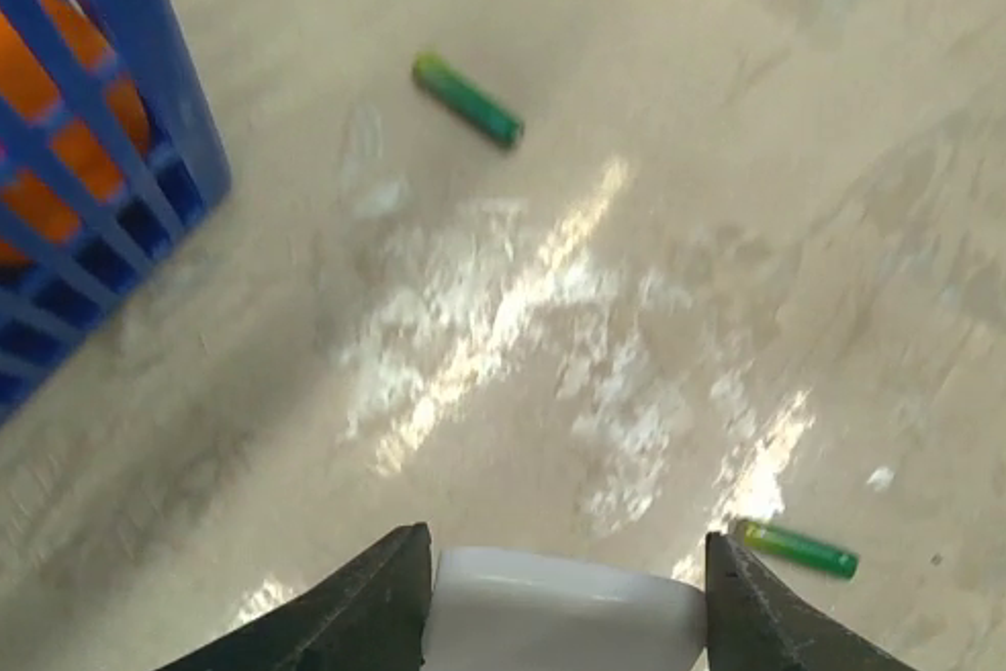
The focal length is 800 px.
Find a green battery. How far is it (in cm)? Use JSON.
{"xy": [440, 80], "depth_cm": 27.4}
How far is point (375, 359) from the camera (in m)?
0.27
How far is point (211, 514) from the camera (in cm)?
25.1
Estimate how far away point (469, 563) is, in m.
0.13
